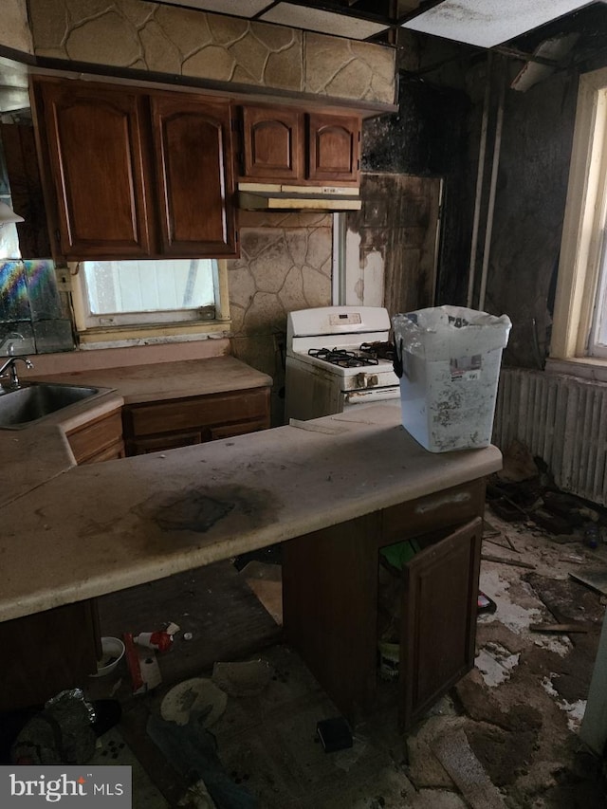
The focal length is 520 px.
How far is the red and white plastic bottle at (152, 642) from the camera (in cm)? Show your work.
Edge pixels: (133, 641), (172, 641)
Real span ≈ 16.1 cm
Apparent span = 172 - 133 = 39 px
Depth = focal length * real span / apparent span = 520 * 16.1 / 39 = 214.7 cm
